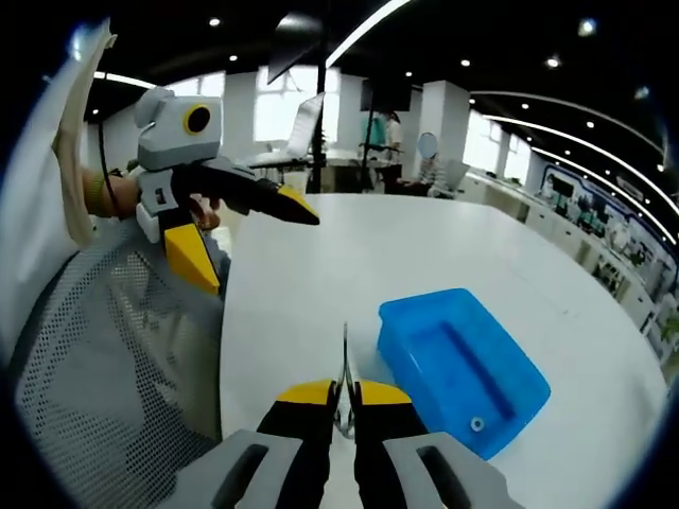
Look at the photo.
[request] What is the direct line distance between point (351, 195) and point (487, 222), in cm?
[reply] Best guess: 51.4 cm.
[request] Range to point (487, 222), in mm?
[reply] That's 693 mm.
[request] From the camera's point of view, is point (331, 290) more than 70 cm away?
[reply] Nope
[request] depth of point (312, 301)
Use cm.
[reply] It's roughly 28.0 cm from the lens.
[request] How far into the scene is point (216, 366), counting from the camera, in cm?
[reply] 20.0 cm or so.
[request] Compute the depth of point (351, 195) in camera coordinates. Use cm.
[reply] I'd say 71.6 cm.
